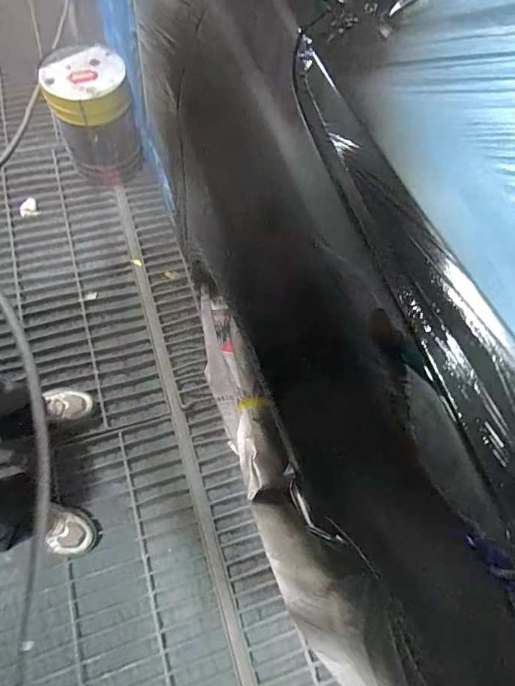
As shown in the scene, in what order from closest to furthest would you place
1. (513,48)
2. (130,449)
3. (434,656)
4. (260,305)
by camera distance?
(434,656)
(513,48)
(260,305)
(130,449)

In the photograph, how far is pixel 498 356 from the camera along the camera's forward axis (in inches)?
15.21

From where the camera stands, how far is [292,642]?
0.994m

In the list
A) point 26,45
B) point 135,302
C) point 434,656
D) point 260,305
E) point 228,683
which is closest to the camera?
point 434,656

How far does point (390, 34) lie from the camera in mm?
478

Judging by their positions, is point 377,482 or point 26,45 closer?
point 377,482

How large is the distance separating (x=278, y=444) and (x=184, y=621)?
0.667 m

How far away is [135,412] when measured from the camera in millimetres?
1236

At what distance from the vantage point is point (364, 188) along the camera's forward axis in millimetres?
449

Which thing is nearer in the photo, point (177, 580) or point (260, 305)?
point (260, 305)

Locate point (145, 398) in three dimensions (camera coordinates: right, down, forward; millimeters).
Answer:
(-334, 167, 1252)

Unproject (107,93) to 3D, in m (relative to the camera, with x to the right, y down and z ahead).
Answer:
(-0.438, -0.727, 1.242)

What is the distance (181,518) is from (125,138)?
3.817 ft

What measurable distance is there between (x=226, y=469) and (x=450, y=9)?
1058 mm

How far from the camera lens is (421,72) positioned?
46.2 cm

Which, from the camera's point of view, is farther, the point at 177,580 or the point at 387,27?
the point at 177,580

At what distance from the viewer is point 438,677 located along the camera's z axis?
1.445 ft

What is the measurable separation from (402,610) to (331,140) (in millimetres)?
523

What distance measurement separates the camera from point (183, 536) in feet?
3.593

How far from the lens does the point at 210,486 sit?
116.1 centimetres

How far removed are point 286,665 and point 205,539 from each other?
0.338 metres

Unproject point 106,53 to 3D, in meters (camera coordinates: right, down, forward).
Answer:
(-0.448, -0.861, 1.265)

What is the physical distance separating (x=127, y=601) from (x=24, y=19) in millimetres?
1967
